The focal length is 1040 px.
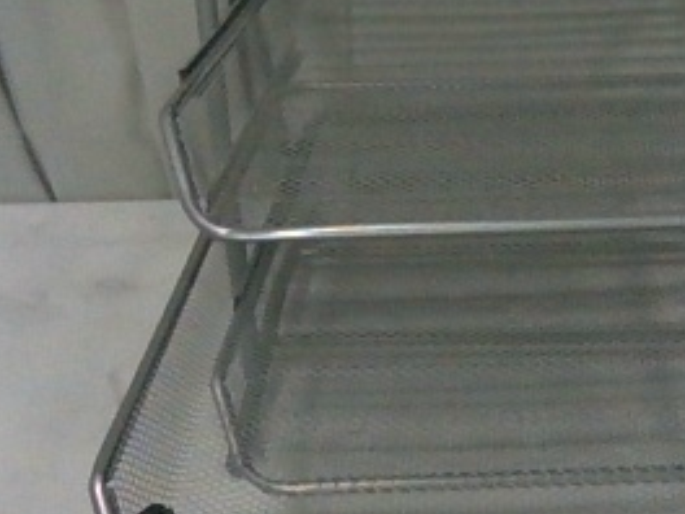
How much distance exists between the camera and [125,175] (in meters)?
0.742

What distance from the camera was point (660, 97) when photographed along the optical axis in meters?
0.619

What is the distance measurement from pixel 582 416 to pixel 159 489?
243mm

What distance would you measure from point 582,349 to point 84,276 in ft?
1.031

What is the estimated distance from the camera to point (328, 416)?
1.719ft

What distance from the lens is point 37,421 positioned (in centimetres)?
55.1

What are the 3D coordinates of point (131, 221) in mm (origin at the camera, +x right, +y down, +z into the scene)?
(-141, -23, 723)

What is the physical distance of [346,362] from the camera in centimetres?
55.9

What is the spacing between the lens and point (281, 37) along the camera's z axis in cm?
60.7

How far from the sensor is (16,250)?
70.2 cm

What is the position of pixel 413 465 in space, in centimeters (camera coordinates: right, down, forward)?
(3.4, 9.9, 48.7)

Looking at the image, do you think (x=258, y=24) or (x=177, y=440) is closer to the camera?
(x=177, y=440)

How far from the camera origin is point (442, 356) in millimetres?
557

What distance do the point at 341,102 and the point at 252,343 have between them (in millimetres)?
194

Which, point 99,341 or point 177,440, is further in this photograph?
point 99,341

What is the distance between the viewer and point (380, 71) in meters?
0.675

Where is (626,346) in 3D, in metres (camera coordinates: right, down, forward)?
(0.154, 0.049, 0.548)

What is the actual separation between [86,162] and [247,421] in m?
0.321

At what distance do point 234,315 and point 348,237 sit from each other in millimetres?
92

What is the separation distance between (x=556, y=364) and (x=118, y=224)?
32.8 cm
